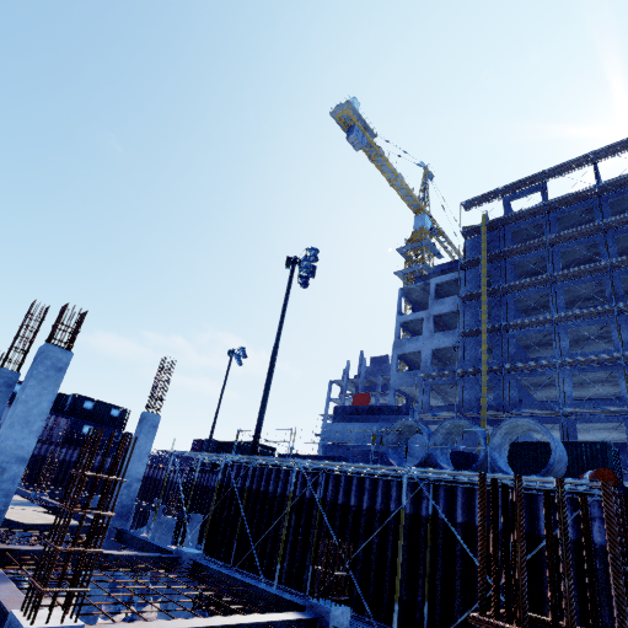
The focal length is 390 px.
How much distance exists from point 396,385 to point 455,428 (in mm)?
29934

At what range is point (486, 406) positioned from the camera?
32241 mm

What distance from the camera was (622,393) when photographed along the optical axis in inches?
1135

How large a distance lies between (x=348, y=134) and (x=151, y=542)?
54.7m

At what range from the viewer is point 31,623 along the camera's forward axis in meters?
3.77

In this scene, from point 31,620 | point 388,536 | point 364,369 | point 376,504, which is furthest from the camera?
point 364,369

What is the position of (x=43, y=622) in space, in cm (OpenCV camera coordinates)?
(-290, 332, 390)

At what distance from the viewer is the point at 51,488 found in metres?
28.3

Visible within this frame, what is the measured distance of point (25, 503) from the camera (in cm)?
1497

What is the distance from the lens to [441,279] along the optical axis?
44.3 m

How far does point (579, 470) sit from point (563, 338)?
41.5 feet

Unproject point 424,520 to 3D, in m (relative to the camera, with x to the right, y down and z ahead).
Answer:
(3.11, 5.83, 10.70)

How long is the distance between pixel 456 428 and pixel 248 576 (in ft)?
29.4

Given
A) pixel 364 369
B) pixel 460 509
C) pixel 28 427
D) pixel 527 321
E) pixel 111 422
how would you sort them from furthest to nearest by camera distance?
pixel 364 369, pixel 111 422, pixel 527 321, pixel 460 509, pixel 28 427

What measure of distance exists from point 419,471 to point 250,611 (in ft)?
28.0

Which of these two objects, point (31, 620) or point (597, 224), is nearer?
point (31, 620)

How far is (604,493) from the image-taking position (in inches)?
55.5

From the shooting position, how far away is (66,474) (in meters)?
32.8

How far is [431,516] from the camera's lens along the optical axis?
1073 cm

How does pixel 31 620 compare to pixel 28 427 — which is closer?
pixel 31 620

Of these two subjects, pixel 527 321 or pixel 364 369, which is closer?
pixel 527 321

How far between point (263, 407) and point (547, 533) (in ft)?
57.7

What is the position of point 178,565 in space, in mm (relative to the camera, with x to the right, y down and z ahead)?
(-3414, 6379, 9367)
